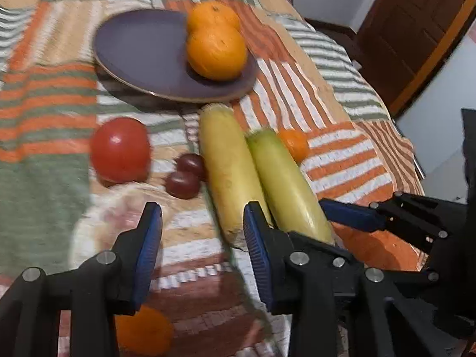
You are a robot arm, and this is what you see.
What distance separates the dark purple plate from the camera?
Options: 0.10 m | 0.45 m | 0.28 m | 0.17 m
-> 0.28 m
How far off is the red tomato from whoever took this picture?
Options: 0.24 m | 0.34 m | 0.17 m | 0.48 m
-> 0.17 m
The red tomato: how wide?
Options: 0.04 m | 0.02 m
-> 0.04 m
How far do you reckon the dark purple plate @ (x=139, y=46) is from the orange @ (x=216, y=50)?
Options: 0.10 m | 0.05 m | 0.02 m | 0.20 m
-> 0.10 m
